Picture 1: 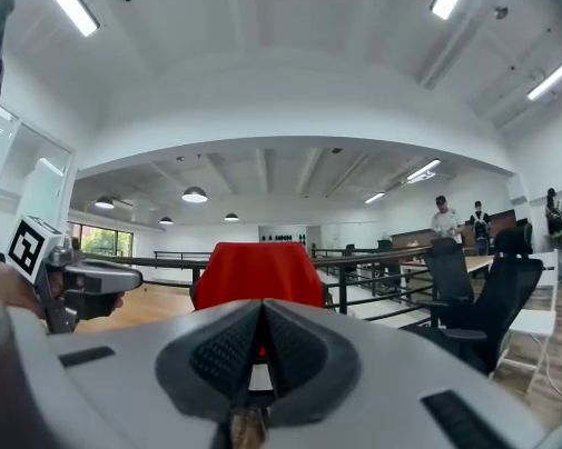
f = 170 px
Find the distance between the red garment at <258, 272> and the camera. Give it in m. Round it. 0.5
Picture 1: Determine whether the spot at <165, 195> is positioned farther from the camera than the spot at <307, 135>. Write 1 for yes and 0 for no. 1
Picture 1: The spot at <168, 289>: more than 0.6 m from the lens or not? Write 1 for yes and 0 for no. 1
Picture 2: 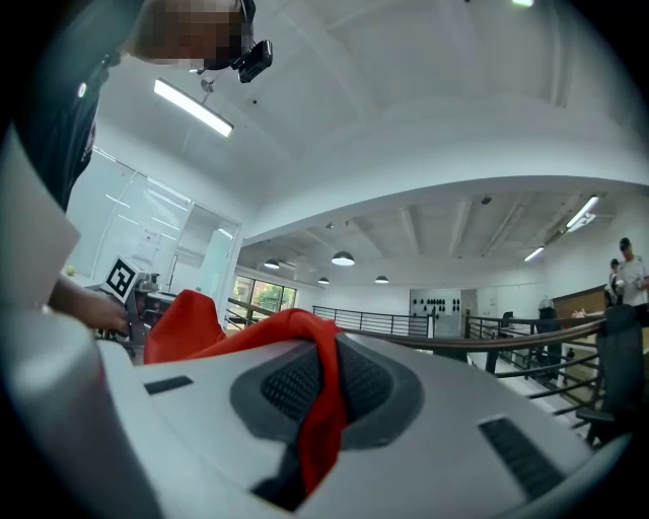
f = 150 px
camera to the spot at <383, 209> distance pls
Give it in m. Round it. 1.6
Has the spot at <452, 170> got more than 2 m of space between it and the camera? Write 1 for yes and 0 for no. 0
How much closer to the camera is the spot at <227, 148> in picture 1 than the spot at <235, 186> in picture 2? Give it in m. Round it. 1.1
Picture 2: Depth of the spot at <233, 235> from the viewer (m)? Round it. 2.8
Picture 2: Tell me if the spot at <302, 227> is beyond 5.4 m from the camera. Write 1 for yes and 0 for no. 0
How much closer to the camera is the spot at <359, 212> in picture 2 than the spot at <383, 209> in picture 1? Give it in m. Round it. 4.9
